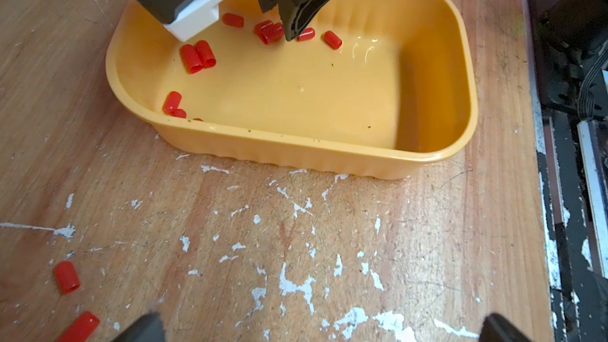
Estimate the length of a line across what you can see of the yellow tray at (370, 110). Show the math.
Real span ~ 24.1 cm
Edge pixels: (122, 102), (472, 66)
Apparent span = sqrt((472 - 122)**2 + (102 - 66)**2) = 352 px
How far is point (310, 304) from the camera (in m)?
0.214
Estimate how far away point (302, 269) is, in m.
0.223
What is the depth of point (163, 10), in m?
0.158
